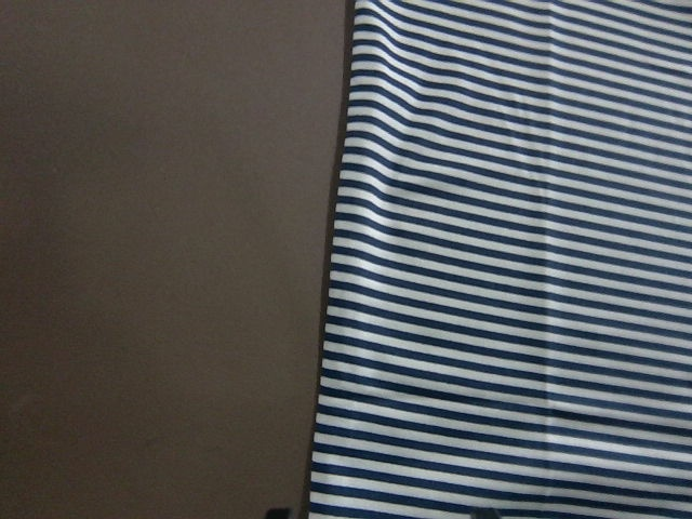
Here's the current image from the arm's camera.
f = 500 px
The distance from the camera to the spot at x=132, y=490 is 6.5 inches.
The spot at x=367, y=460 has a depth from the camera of 6.9 inches.
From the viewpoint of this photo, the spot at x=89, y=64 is 7.2 inches away.
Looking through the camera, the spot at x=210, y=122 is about 7.3 inches away.
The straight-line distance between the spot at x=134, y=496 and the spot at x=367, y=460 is 3.1 inches.
